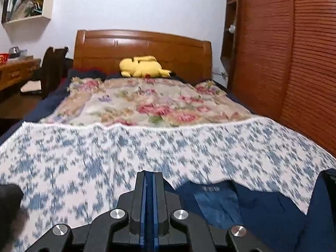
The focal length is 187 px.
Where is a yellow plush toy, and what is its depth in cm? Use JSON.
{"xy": [142, 66], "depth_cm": 148.9}
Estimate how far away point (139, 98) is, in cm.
117.6
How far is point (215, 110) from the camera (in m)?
1.016
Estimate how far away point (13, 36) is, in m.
1.377
